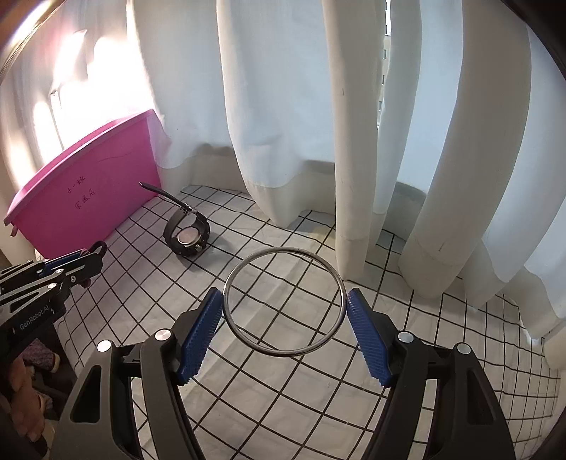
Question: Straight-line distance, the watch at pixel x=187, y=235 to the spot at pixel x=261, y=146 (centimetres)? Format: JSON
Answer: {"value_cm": 16.4}

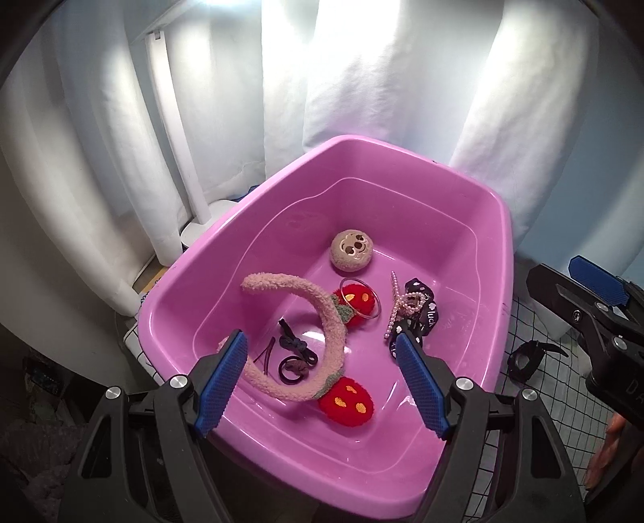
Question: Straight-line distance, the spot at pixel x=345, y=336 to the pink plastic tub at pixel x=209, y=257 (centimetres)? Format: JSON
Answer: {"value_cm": 19.5}

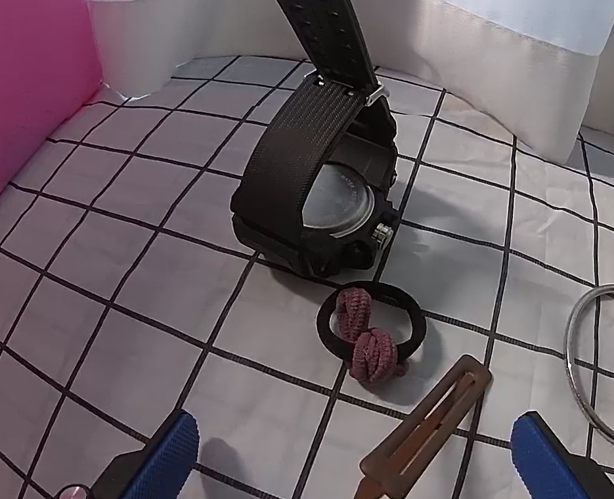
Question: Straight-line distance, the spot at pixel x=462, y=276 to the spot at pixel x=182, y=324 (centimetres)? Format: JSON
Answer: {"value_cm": 10.6}

